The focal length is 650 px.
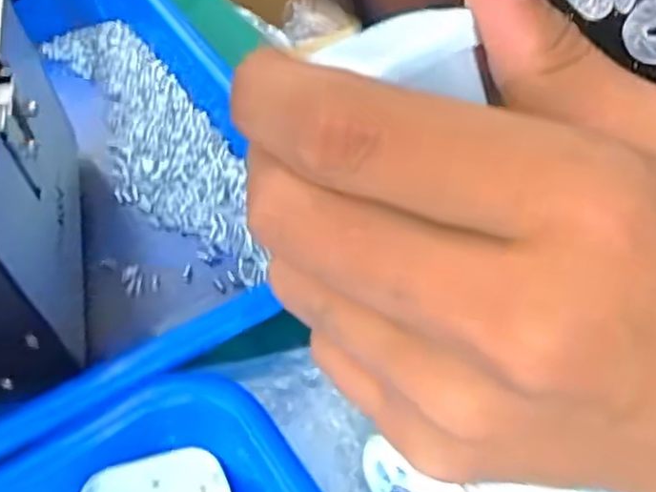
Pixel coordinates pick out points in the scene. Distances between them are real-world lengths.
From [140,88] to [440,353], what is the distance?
0.269 m

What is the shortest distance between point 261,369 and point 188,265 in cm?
5.4

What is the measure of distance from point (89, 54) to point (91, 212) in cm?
11.3

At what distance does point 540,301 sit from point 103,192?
0.233 metres

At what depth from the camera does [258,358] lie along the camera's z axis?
0.240m

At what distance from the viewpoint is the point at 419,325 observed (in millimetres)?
107

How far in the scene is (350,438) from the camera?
0.701ft

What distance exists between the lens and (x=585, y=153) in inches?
3.90

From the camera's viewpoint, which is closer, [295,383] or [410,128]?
[410,128]

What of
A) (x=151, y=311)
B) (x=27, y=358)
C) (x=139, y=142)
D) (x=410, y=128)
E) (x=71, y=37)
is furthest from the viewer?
(x=71, y=37)

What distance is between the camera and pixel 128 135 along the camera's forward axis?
313 mm

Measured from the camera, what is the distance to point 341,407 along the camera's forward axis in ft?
0.724

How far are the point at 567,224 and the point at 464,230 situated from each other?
0.016 meters

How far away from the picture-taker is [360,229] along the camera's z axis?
107mm

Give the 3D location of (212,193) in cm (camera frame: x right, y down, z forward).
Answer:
(-4.8, -2.3, 28.4)

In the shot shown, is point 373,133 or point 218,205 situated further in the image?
point 218,205

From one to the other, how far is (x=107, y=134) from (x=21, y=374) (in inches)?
5.13

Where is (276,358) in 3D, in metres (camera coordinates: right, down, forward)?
(-0.018, 0.041, 0.241)

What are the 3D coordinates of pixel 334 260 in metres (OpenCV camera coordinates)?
(0.001, 0.002, 0.109)

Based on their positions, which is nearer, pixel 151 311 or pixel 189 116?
pixel 151 311

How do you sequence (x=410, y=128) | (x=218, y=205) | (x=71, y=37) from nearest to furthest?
(x=410, y=128)
(x=218, y=205)
(x=71, y=37)

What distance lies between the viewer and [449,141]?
100 mm

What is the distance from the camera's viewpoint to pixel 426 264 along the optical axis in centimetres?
10.4
